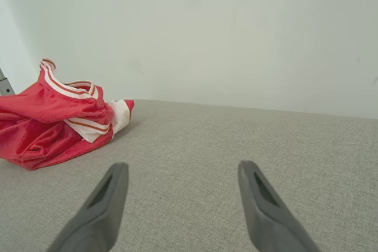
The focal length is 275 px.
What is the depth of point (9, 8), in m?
1.00
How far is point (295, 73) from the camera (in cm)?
56.7
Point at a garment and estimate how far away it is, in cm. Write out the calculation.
Pixel: (41, 124)
Edges: (21, 166), (62, 83)
Size in the image = √((62 - 21)² + (166 - 83)²) = 93 px
Actual size ≈ 13.5 cm
Distance = focal length × actual size / size in the image = 275 × 13.5 / 93 = 39.9 cm
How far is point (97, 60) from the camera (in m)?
0.88
